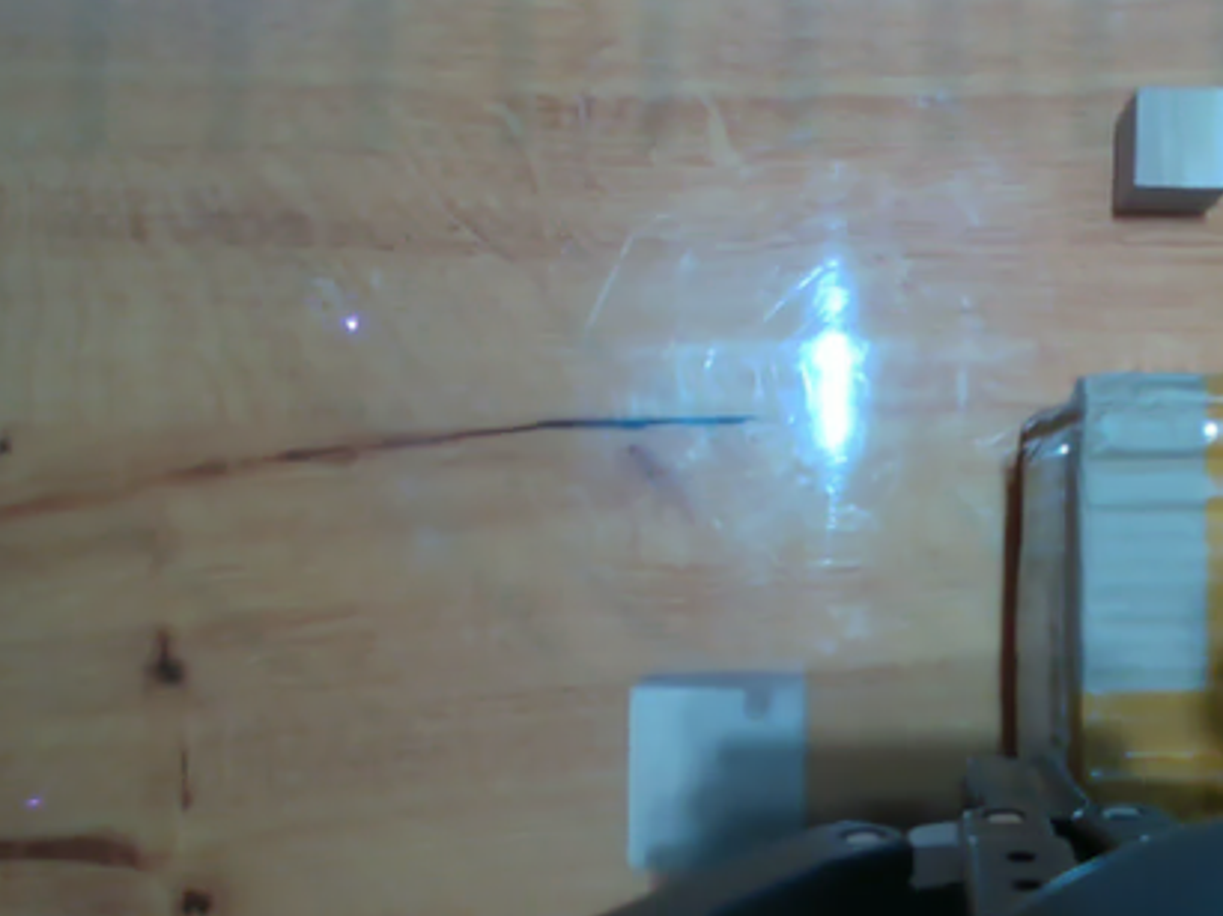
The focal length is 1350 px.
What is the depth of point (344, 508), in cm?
42.5
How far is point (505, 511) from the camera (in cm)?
42.4
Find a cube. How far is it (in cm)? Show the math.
Location: (1176, 117)
Edges: (1175, 88), (1175, 213)
Span in pixels = 213 - 88 = 125 px
Actual span ≈ 3.7 cm
Distance = focal length * actual span / span in pixels = 1350 * 3.7 / 125 = 40.0 cm
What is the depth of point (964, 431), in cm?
42.5
